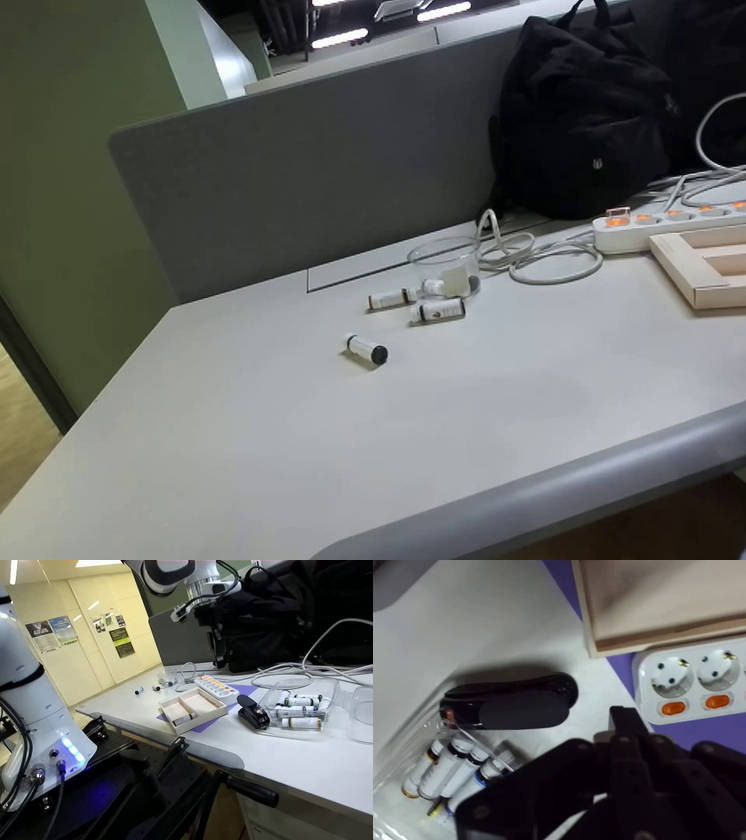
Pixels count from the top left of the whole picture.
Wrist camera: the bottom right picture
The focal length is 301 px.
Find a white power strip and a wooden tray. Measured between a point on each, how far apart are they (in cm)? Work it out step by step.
White power strip: pixel (737, 686), depth ≈ 28.3 cm
Wooden tray: pixel (585, 605), depth ≈ 28.2 cm
Difference across the image ≈ 16.1 cm
Depth difference = 28.3 − 28.2 = 0.1 cm
Straight-line distance = √(difference across the image² + depth difference²) = √(16.1² + 0.1²) = 16.1 cm
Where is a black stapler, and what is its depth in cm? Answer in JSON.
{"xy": [507, 702], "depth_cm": 27.1}
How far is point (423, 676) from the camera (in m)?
0.318
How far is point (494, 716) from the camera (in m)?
0.272
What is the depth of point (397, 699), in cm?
32.6
